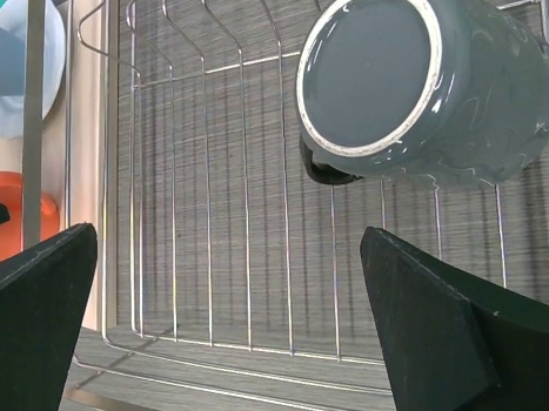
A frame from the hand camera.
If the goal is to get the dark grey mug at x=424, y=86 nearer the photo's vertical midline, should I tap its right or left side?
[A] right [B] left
[A] right
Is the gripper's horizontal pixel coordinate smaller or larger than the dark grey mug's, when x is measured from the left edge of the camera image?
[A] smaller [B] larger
[A] smaller
